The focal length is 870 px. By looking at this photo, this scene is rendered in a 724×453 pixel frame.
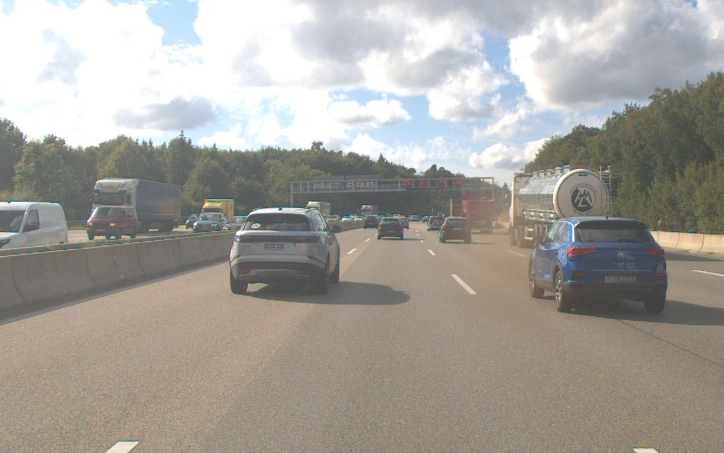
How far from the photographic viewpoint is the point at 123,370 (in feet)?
29.2

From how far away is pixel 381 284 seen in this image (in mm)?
19863

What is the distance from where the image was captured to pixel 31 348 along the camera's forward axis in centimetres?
1027

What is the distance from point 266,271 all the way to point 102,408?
8.09m

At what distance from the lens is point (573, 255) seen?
518 inches

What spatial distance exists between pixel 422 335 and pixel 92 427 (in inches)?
220

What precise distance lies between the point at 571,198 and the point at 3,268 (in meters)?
24.5

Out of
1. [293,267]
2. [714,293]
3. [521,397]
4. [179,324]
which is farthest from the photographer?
[714,293]

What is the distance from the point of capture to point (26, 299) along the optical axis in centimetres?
1476

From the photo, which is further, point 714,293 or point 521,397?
point 714,293

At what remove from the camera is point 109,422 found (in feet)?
21.6

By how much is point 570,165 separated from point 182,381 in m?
28.7

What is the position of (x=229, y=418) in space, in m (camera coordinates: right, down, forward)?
(-1.01, 1.40, 6.75)

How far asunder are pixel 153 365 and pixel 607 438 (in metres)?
4.86

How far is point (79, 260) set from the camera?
58.3ft

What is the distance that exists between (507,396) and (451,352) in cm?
257

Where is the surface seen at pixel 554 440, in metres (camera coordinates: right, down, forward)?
(1.33, 1.42, 6.02)

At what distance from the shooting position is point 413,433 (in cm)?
628

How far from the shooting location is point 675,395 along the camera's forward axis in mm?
7596

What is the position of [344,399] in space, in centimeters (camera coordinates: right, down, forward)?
(-14, 139, 741)

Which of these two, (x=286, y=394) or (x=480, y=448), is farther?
(x=286, y=394)

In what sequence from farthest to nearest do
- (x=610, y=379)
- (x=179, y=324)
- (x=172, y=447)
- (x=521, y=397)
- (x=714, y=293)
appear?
(x=714, y=293) > (x=179, y=324) > (x=610, y=379) > (x=521, y=397) > (x=172, y=447)

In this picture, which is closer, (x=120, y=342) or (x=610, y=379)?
(x=610, y=379)
